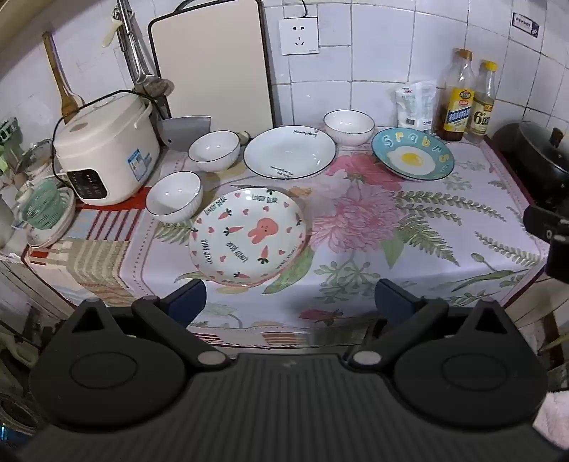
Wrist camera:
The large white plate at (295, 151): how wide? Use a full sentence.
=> For the large white plate at (295, 151), the width is 0.216 m.
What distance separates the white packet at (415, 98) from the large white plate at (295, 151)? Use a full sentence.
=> The vector from the white packet at (415, 98) to the large white plate at (295, 151) has a length of 0.344 m.
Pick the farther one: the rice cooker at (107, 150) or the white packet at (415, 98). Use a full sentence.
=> As for the rice cooker at (107, 150) and the white packet at (415, 98), the farther away is the white packet.
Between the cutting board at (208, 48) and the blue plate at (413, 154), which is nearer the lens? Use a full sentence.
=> In the depth comparison of the blue plate at (413, 154) and the cutting board at (208, 48), the closer one is the cutting board.
